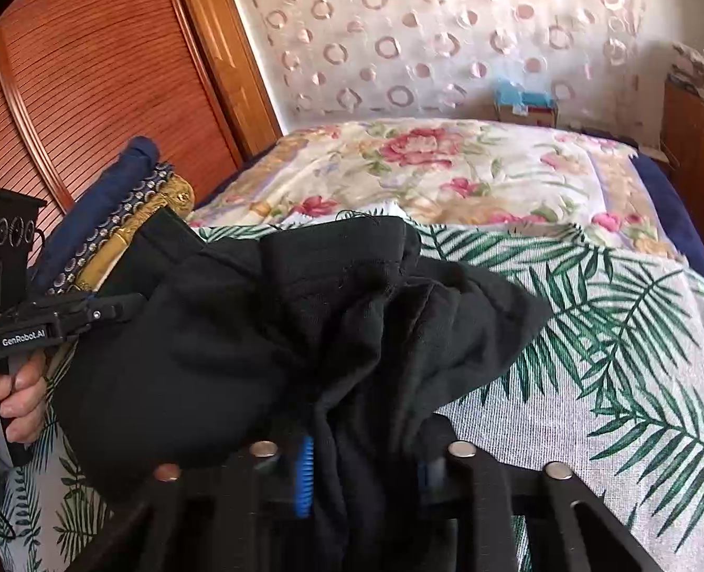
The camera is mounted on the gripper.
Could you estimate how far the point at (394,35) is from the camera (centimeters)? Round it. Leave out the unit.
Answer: 145
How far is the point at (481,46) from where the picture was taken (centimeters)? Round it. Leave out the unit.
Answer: 132
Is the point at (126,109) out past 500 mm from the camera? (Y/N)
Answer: Y
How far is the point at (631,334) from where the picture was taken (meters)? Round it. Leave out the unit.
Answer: 0.15
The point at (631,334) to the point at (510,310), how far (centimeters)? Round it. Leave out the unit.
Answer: 9
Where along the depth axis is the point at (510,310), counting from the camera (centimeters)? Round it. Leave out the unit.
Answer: 15
